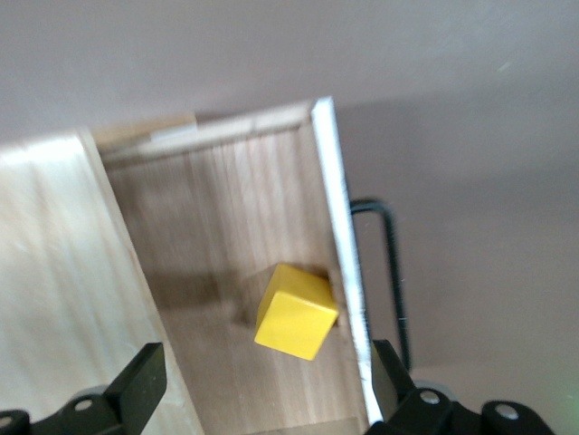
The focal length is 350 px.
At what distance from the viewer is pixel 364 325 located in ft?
0.88

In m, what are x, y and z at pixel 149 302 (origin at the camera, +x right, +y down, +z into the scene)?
(-0.100, 0.058, 0.245)

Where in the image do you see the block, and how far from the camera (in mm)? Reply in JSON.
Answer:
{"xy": [297, 314], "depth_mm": 271}

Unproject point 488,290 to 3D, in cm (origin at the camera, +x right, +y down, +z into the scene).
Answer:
(24.8, 9.0, 43.7)

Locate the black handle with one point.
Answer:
[392, 273]

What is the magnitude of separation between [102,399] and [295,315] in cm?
17.6

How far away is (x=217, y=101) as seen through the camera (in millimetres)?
381

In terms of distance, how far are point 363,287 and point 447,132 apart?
0.683 feet

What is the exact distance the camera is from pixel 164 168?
0.30m

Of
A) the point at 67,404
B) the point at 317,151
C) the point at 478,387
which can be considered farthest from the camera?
the point at 478,387

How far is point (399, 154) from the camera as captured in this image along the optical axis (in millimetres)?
389

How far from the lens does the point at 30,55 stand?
377 millimetres

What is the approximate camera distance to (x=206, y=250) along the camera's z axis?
1.069 ft

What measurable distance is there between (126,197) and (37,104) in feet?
0.64

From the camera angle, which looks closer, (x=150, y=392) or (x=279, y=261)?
(x=150, y=392)

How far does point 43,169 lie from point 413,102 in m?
0.34

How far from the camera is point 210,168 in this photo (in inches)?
11.90

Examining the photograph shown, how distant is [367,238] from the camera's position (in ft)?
1.39

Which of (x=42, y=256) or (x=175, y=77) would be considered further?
(x=175, y=77)
